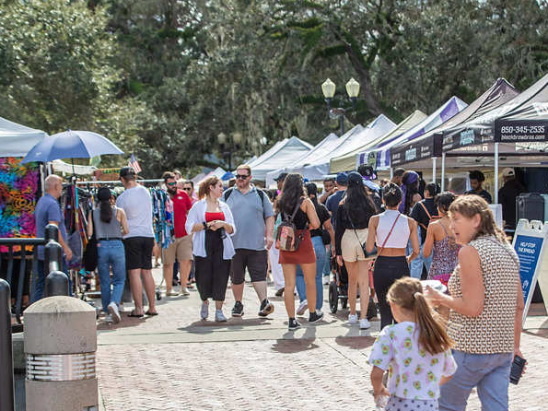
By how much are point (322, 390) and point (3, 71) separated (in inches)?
706

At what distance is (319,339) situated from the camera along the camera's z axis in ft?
30.7

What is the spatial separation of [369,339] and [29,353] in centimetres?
478

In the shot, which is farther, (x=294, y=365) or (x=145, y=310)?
(x=145, y=310)

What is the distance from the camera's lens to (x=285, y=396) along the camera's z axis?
270 inches

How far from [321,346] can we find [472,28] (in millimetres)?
24151

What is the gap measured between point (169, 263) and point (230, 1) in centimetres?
2299

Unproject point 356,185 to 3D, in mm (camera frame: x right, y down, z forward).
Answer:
(977, -233, 9655)

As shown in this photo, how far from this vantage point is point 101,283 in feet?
36.5

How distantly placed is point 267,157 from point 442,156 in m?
13.7

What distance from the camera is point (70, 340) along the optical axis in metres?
5.32

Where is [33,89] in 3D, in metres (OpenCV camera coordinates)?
(-7.25, -3.49, 24.94)

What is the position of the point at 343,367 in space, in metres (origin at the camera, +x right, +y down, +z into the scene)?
(0.67, 1.56, 7.88)

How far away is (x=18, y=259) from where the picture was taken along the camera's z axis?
10.5 metres

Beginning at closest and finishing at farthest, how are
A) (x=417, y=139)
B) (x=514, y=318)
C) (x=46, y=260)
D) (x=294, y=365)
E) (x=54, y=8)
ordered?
(x=514, y=318) → (x=46, y=260) → (x=294, y=365) → (x=417, y=139) → (x=54, y=8)

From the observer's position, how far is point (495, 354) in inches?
177

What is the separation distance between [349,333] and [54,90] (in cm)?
1836

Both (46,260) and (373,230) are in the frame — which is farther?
(373,230)

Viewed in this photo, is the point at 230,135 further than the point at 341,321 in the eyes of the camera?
Yes

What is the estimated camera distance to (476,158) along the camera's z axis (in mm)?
18181

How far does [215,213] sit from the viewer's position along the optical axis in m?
10.5

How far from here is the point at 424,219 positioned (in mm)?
10103

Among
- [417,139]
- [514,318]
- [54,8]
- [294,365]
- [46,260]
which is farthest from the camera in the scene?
[54,8]
